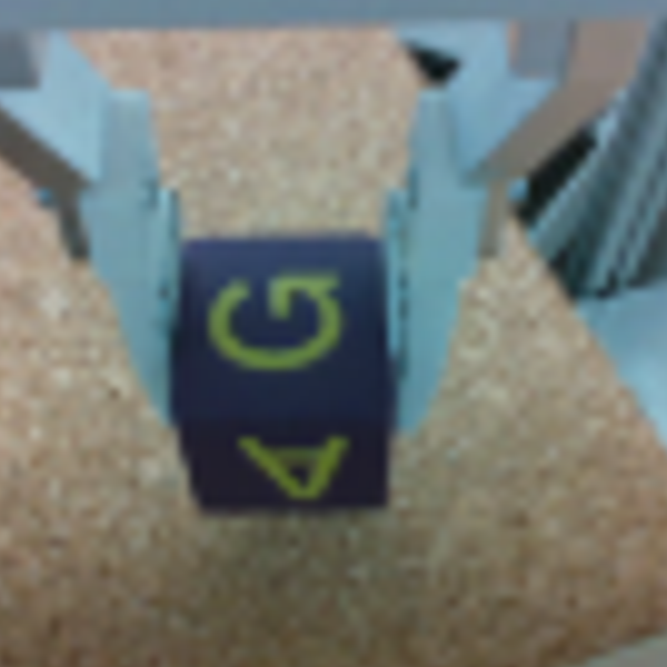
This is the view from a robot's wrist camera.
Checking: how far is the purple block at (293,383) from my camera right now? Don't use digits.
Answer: Eighteen centimetres.
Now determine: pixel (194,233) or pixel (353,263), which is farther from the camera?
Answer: Pixel (194,233).
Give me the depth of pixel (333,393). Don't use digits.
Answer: Eighteen centimetres.
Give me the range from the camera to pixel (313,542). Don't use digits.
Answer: Twenty-three centimetres.
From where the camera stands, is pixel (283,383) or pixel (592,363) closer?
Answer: Pixel (283,383).
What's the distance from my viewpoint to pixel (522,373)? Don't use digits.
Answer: Twenty-seven centimetres.
